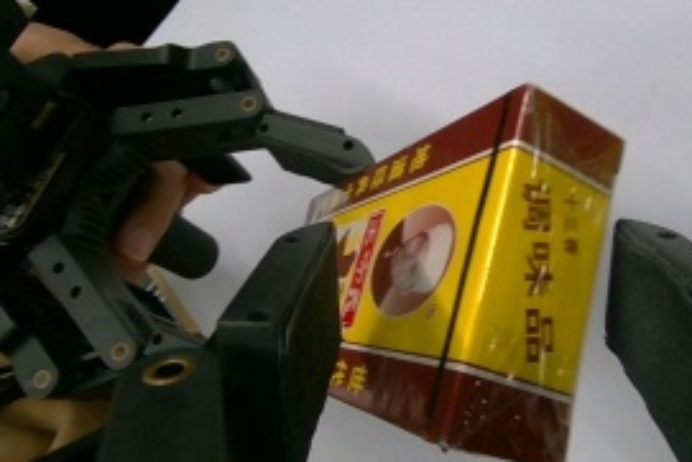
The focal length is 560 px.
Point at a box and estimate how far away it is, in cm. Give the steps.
Location: (471, 215)
Edge pixels: (418, 432), (479, 111)
Size in the image = sqrt((479 - 418)^2 + (432 - 111)^2) = 327 px
True size: about 6.1 cm
Distance = focal length * true size / size in the image = 560 * 6.1 / 327 = 10.4 cm
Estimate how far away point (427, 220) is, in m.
0.11
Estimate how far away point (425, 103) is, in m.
0.33
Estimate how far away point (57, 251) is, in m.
0.16
